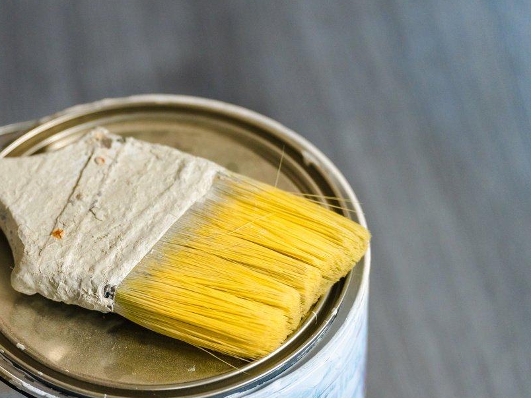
The gold metal lid at column 111, row 336: how wide? 5.5 in
